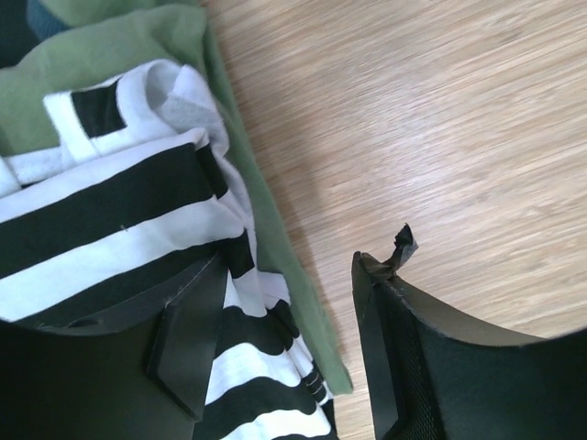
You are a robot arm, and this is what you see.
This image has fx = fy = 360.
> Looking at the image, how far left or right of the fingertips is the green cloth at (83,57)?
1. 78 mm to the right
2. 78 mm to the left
2
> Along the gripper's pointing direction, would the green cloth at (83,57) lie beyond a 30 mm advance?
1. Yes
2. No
1
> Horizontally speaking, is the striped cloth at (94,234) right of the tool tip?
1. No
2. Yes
1
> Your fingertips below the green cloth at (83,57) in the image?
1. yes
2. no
1
